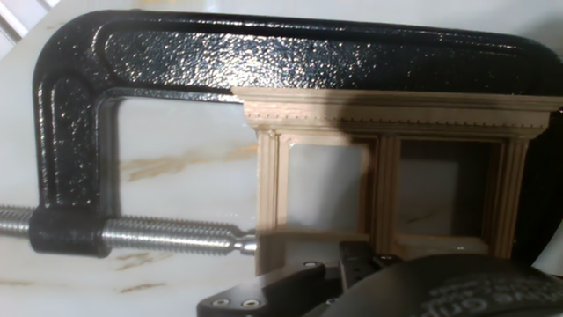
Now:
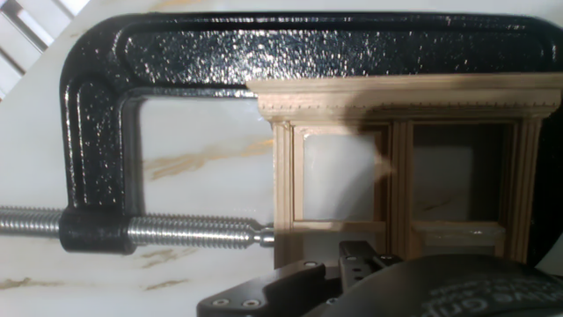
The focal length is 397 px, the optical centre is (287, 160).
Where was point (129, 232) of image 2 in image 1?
[104, 234]
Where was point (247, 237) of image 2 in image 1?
[228, 244]
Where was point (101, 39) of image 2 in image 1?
[79, 34]
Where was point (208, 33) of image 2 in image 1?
[194, 35]
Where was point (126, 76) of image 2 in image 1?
[105, 74]
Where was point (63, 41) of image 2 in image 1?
[38, 33]
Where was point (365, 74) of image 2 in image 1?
[354, 85]
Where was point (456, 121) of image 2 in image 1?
[443, 138]
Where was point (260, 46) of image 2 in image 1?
[248, 51]
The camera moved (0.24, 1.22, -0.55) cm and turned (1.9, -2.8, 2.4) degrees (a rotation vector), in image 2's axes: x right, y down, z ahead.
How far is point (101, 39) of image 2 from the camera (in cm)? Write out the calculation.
In image 1: (79, 34)
Lens distortion: small
Corrected for the turn = (79, 34) rotated by (-1.9, 2.8, -2.4) degrees = (100, 59)
Parallax in y = 59 - 39 = 20 px
Pixels from centre = 59 - 160 = -101 px
Depth = (focal length * move down - pixels from centre * move ahead) / parallax = (397 * 1.22 - (-101) * (-0.55)) / 20 = (484.34 - 55.55) / 20 = 428.79 / 20 = 21.4 cm
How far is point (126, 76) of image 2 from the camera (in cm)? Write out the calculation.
In image 1: (105, 74)
Lens distortion: small
Corrected for the turn = (105, 74) rotated by (-1.9, 2.8, -2.4) degrees = (126, 96)
Parallax in y = 96 - 76 = 20 px
Pixels from centre = 96 - 160 = -64 px
Depth = (focal length * move down - pixels from centre * move ahead) / parallax = (397 * 1.22 - (-64) * (-0.55)) / 20 = (484.34 - 35.2) / 20 = 449.14 / 20 = 22.5 cm
